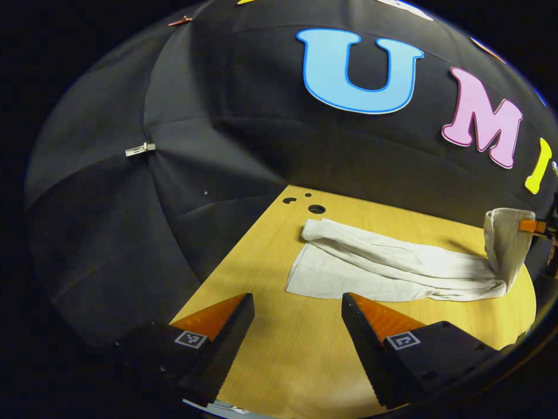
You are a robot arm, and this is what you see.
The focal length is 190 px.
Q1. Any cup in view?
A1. no

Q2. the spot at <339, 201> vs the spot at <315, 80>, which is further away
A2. spot at <339, 201>

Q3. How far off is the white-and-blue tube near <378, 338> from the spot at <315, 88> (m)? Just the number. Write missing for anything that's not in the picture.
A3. missing

